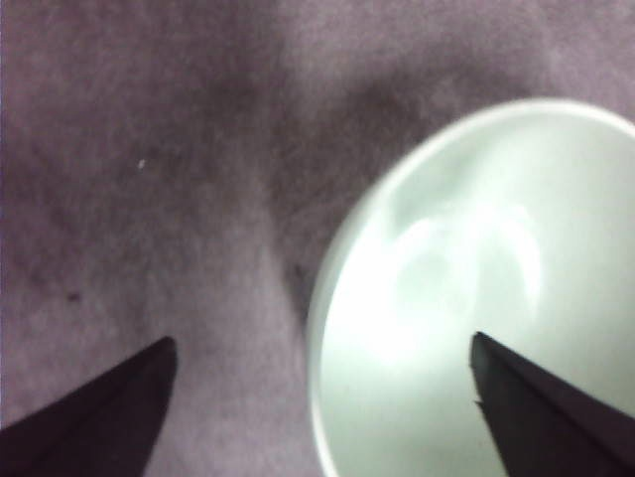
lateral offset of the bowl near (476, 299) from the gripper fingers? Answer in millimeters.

My estimate is 60mm right.

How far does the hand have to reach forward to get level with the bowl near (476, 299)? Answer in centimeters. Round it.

The bowl near (476, 299): 6cm.

